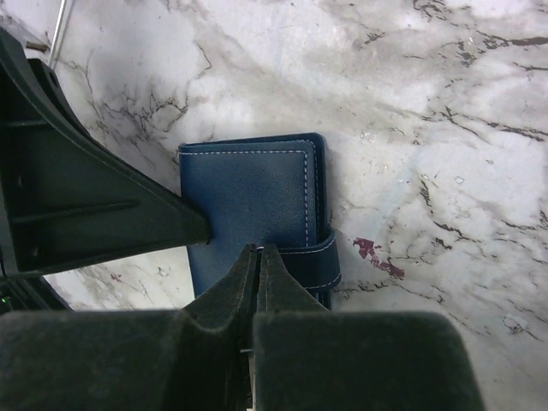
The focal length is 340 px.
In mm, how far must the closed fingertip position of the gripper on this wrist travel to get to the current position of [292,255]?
13

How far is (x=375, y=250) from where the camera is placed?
14.8cm

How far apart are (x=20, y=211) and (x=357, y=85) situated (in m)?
0.15

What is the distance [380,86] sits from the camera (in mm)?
133

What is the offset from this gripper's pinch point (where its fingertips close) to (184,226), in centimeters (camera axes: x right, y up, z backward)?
(-3.9, 1.0, -1.5)

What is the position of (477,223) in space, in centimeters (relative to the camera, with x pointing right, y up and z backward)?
(7.5, -0.6, -12.5)

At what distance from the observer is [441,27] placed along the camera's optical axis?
0.12 meters

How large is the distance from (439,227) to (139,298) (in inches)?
8.37

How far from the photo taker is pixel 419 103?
0.13m

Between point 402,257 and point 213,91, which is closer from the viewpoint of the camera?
point 402,257

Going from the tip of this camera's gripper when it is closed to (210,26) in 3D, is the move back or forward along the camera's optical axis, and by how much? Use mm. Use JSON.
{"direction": "forward", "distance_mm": 19}

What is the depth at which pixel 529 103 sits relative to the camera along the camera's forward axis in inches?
4.33

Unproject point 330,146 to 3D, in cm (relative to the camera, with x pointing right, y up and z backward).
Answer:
(2.4, 2.7, -14.8)

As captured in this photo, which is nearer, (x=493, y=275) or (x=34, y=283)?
(x=493, y=275)

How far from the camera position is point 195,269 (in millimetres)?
177

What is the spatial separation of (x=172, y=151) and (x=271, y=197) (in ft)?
0.27

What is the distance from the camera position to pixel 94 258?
150 millimetres

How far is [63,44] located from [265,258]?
227 mm

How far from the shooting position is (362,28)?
13.2 centimetres

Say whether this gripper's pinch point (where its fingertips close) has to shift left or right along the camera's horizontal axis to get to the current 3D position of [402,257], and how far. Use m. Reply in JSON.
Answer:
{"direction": "right", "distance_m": 0.059}

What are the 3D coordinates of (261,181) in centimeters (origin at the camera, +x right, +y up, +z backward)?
(-0.7, 1.2, -15.0)

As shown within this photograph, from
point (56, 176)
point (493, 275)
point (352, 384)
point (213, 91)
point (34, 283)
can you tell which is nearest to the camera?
point (352, 384)

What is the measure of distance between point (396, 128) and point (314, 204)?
0.147ft

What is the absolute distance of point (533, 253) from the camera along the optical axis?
0.386 feet

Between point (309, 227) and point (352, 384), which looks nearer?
point (352, 384)

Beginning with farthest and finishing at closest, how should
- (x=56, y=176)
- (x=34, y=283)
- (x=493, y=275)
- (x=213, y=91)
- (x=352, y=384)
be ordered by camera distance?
(x=34, y=283) → (x=213, y=91) → (x=56, y=176) → (x=493, y=275) → (x=352, y=384)

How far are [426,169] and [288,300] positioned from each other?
82mm
